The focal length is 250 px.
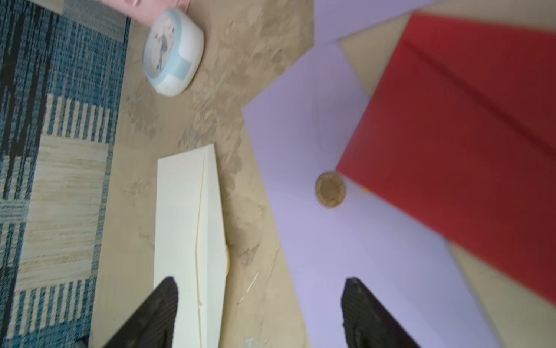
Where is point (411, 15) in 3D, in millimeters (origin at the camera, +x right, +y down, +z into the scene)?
(89, -100, 168)

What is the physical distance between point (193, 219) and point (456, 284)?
241 millimetres

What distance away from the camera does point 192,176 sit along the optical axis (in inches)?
11.69

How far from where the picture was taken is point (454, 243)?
150 millimetres

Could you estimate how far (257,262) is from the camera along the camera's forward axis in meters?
0.232

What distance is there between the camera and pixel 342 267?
7.35 inches

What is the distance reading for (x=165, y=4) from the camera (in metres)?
0.314

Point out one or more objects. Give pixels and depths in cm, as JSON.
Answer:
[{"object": "gold seal", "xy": [330, 189], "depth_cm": 19.4}]

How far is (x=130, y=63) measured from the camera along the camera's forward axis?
17.32 inches

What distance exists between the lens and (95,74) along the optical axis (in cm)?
47.1

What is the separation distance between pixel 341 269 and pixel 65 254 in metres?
0.528

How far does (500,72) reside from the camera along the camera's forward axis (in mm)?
141

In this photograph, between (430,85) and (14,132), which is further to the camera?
(14,132)

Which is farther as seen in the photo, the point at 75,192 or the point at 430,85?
the point at 75,192

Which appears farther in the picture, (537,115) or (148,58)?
(148,58)

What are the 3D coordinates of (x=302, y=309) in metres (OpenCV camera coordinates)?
(0.018, 0.097, 0.203)

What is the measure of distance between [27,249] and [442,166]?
604 millimetres

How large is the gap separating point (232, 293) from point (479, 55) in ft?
0.835
